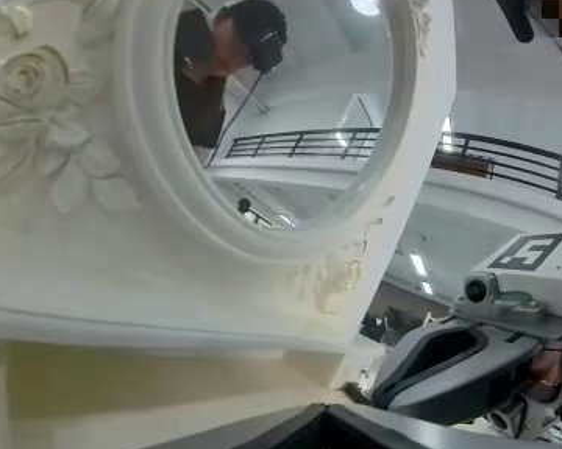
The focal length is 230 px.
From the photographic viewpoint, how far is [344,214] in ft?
1.438

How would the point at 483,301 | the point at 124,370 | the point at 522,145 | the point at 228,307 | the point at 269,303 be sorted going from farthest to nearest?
the point at 522,145 > the point at 269,303 > the point at 228,307 > the point at 124,370 > the point at 483,301

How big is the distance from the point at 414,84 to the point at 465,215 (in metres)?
2.432

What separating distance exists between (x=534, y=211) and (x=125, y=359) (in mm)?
3088

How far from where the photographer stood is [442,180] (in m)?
2.419

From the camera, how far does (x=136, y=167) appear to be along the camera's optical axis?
0.652 ft

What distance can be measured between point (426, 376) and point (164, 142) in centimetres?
25.8

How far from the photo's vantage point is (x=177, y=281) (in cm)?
24.5

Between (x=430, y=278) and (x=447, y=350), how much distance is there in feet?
15.536

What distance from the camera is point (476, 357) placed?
89 mm

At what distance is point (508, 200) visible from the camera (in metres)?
1.846

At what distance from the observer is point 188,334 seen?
14.2 centimetres

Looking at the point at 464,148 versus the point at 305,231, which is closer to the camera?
the point at 305,231

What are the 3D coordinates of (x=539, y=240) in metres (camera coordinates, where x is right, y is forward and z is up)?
(0.201, 0.123, 0.003)

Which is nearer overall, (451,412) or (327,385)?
(451,412)

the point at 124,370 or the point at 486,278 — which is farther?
the point at 124,370

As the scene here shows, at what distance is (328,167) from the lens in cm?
392.3

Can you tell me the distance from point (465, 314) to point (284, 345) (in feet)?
0.576

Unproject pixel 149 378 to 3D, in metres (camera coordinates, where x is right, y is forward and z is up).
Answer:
(-0.138, 0.191, -0.141)

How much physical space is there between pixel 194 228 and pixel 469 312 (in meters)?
0.262

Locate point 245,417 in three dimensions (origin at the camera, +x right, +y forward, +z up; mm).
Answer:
(-43, 186, -188)

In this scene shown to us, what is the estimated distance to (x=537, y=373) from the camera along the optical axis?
0.075 metres

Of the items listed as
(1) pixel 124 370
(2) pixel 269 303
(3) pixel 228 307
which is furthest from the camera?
(2) pixel 269 303
